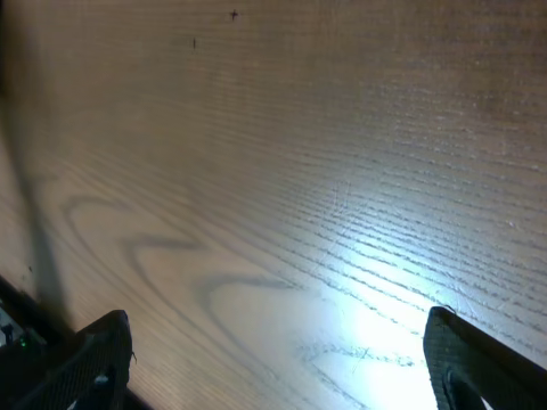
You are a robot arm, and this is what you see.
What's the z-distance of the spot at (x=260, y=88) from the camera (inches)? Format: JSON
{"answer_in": 9.1}
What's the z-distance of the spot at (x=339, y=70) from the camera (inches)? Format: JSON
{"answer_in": 7.8}
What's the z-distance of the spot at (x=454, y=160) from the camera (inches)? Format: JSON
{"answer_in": 6.9}
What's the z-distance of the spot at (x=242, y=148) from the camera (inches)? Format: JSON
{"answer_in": 9.7}
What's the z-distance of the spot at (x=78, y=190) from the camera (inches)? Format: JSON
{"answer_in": 15.0}
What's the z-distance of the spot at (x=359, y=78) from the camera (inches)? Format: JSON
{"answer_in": 7.6}
